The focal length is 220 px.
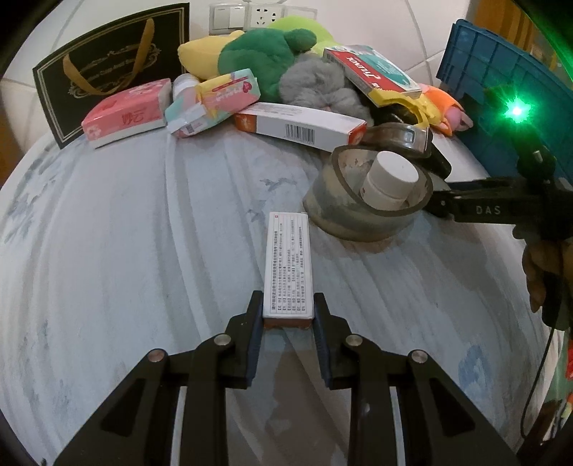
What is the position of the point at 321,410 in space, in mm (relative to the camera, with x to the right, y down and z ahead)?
(20, 98, 99)

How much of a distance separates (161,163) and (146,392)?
0.203 metres

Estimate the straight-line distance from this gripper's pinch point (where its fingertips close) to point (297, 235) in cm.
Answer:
4.0

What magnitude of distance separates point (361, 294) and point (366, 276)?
1.5 cm

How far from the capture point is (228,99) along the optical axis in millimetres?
177

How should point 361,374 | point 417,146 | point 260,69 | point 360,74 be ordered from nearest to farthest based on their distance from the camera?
point 361,374 → point 417,146 → point 360,74 → point 260,69

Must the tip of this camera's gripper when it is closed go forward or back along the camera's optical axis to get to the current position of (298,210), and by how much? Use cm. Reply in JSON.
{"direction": "forward", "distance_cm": 4.1}

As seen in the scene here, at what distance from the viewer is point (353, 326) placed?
0.421 feet

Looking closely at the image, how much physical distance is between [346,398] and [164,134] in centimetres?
30.3

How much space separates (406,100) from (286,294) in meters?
0.213

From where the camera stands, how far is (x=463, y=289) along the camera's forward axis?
0.153m

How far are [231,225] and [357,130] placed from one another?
0.128 m

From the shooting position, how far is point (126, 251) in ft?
0.438

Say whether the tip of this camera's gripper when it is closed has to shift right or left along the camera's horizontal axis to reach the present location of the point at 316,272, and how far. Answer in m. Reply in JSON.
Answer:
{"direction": "right", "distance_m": 0.020}

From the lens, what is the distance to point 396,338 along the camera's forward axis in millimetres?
126

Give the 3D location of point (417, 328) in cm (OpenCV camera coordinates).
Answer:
(9.5, 6.4, 13.1)

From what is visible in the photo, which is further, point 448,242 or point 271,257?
point 448,242

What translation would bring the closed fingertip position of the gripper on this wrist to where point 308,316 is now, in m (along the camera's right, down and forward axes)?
(0.011, 0.003, -0.025)

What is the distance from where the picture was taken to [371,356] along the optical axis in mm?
66

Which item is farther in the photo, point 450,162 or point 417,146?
point 450,162

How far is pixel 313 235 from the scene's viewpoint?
16.0 centimetres

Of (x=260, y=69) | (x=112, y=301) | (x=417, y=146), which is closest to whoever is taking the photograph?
(x=112, y=301)

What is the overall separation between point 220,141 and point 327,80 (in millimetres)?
133

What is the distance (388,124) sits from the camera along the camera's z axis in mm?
147

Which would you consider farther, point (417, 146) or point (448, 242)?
point (448, 242)

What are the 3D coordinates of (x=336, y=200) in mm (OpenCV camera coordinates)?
(32, -26, 139)

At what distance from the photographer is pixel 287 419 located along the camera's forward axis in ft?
0.308
